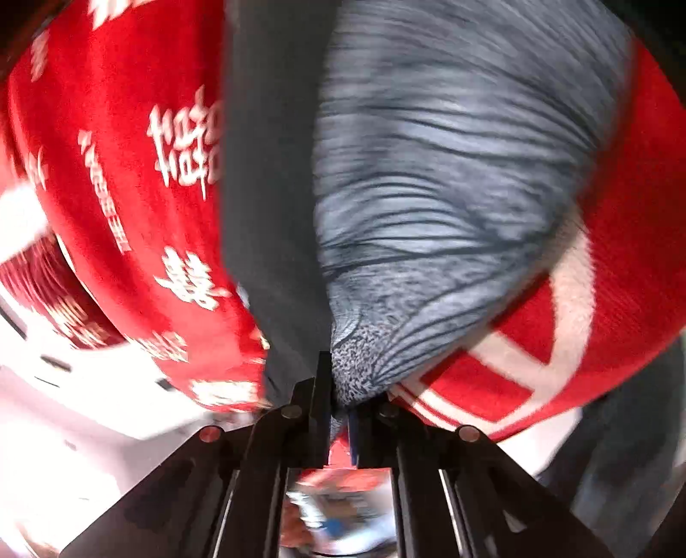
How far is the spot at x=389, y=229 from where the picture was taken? Maybe 90mm.
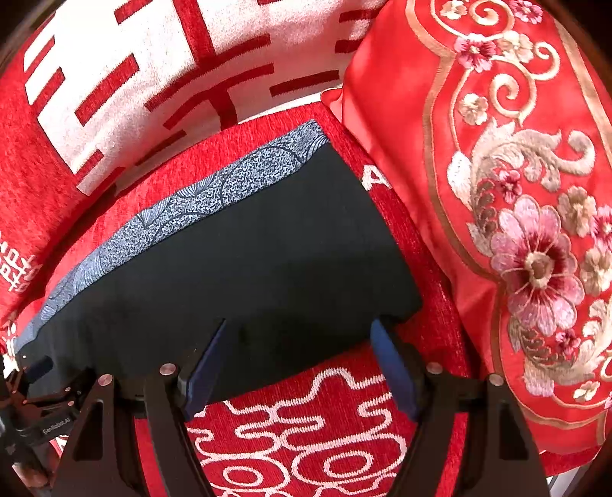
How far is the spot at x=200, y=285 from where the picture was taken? Maybe 142mm.
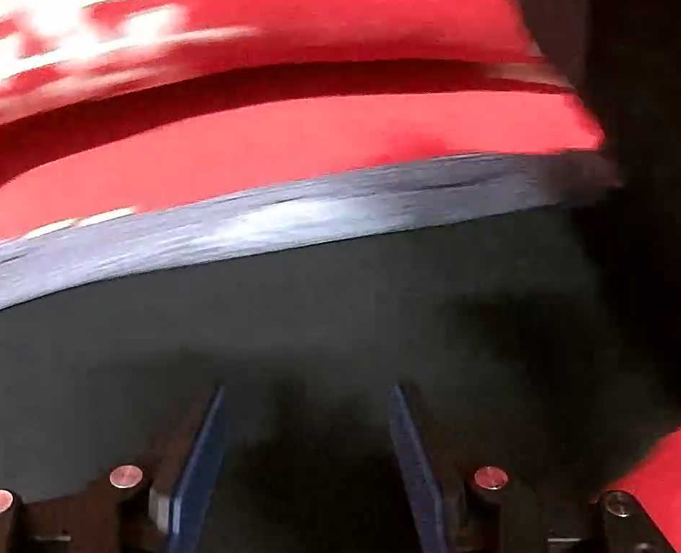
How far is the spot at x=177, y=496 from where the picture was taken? Maybe 69mm.
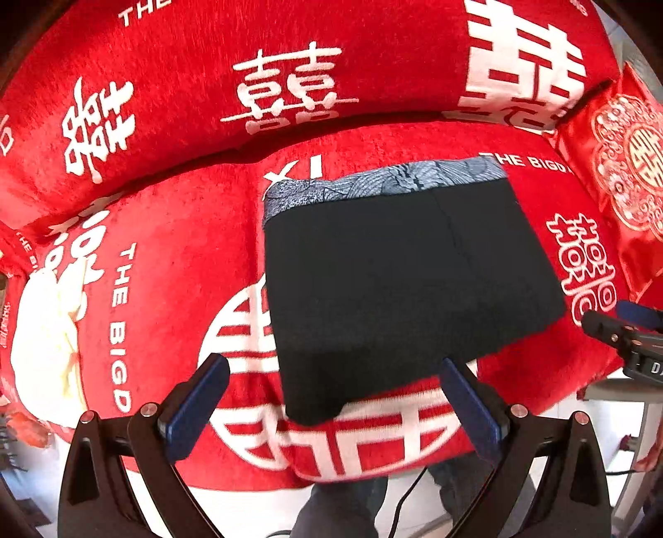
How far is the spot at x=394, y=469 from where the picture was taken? Maybe 243mm.
